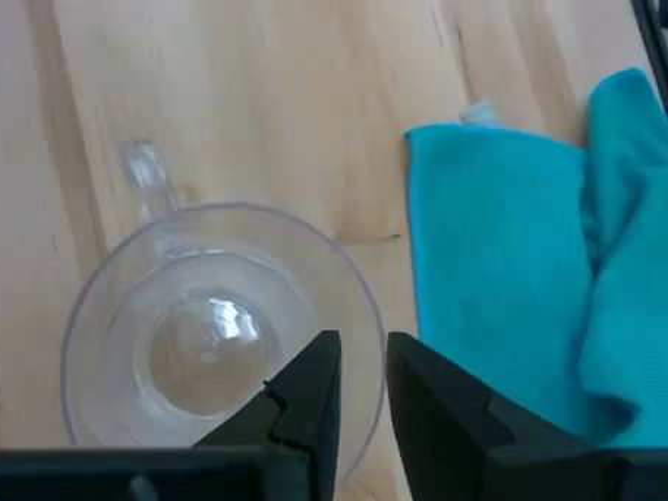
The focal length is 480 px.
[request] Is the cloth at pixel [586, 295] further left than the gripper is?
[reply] no
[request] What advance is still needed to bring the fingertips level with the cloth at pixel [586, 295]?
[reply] 4.3 inches
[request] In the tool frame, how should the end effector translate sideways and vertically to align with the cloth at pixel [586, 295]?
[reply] right: 4.5 inches, down: 1.3 inches
